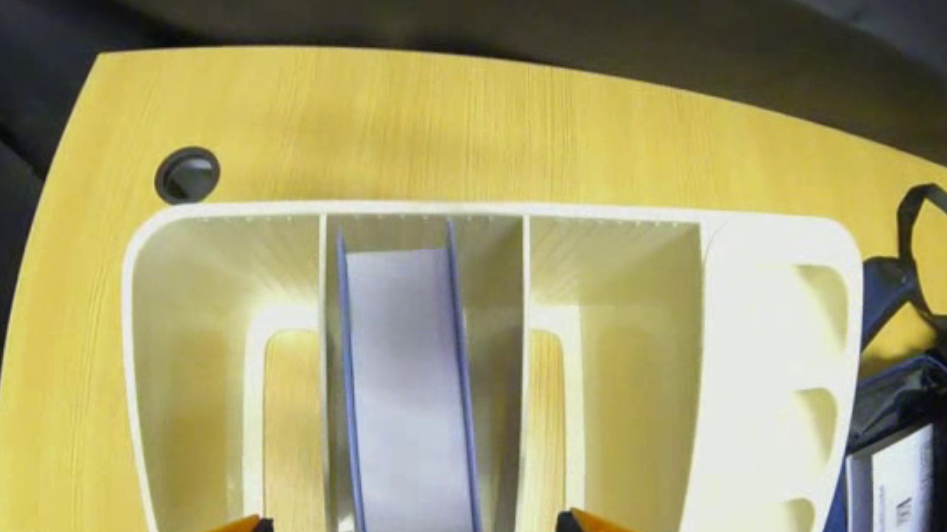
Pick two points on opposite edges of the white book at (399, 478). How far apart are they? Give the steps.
True span ≈ 3.3 cm
Endpoints: (353, 482), (474, 472)
Span in the image = √((474 - 353)² + (482 - 472)²) = 121 px
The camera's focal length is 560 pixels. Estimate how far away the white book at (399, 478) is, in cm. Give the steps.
Depth = focal length × true span / span in the image = 560 × 3.3 / 121 = 15.3 cm
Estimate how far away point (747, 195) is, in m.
0.43
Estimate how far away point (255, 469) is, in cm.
35.1
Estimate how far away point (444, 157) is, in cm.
41.8
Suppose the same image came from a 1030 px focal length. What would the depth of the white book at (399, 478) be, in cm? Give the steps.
Depth = focal length × true span / span in the image = 1030 × 3.3 / 121 = 28.1 cm
